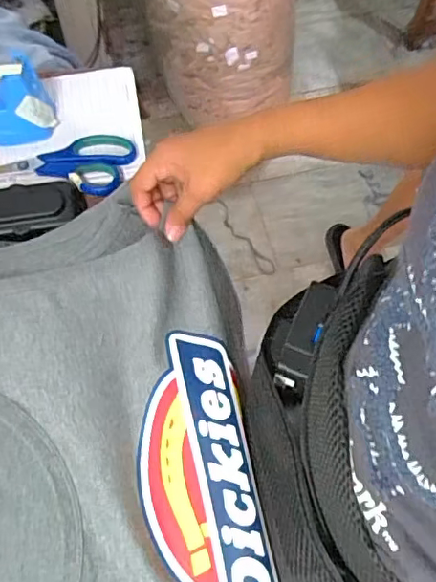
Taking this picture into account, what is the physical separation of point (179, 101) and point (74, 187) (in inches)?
46.45

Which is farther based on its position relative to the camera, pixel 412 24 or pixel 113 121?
pixel 412 24

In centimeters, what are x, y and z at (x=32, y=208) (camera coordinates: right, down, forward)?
(-17.6, -7.7, 50.9)

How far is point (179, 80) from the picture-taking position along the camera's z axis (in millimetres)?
1511

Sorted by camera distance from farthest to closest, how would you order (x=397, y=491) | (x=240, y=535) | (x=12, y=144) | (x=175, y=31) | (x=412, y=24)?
(x=412, y=24) > (x=175, y=31) > (x=12, y=144) > (x=240, y=535) > (x=397, y=491)

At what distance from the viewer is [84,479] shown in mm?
383

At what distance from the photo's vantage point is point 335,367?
317 millimetres

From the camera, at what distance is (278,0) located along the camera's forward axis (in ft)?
4.31

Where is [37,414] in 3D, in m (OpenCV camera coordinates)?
(-0.137, 0.094, 0.400)

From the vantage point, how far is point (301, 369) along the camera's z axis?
14.42 inches

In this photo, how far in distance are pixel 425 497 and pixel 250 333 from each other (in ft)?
3.71

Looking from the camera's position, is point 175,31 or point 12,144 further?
point 175,31

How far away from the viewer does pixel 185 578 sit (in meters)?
0.36

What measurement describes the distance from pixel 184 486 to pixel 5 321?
0.19m

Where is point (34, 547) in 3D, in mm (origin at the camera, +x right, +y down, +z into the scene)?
(-129, 180, 365)

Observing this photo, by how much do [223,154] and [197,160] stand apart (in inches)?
0.86

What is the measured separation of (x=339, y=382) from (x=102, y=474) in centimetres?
18.6

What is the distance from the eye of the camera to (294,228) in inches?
60.20

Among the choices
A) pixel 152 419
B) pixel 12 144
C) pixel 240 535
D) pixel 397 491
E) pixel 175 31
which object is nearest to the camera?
pixel 397 491

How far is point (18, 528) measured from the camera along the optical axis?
0.37 metres

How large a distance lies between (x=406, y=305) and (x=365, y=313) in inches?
1.26

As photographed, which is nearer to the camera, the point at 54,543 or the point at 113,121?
the point at 54,543

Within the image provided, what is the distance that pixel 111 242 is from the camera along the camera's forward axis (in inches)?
18.44
